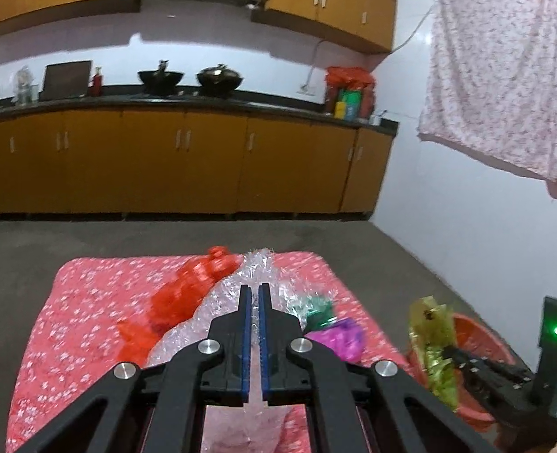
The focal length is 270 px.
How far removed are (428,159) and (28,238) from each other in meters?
2.649

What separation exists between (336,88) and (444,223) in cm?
135.6

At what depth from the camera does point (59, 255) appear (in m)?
1.103

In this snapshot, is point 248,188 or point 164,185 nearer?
point 164,185

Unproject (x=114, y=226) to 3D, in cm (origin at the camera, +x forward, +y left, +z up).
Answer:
(147.3, 101.6, 0.0)

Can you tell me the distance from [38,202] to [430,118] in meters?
2.669

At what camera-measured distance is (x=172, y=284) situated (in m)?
0.293

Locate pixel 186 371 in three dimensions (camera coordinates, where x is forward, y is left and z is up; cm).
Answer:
(6.5, 2.5, -4.1)

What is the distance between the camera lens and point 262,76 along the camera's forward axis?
1.921 m

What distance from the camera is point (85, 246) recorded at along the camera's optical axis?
123.3cm

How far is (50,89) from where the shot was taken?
129.0 centimetres

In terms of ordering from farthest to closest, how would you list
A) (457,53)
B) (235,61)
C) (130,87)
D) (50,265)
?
(235,61) > (130,87) > (457,53) > (50,265)

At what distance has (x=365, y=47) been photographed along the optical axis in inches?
73.84

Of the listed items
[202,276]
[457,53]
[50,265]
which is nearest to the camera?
[202,276]

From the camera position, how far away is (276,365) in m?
0.076

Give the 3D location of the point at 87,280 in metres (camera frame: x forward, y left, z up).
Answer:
(0.390, 0.335, -0.097)

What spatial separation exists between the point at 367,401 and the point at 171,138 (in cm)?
160.2

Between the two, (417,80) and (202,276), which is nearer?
(202,276)

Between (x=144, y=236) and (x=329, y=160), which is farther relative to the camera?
(x=329, y=160)

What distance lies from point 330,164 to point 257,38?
3.789 feet

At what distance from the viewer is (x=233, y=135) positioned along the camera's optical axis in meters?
1.546

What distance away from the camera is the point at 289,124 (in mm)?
1629

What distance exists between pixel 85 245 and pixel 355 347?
149.4 centimetres
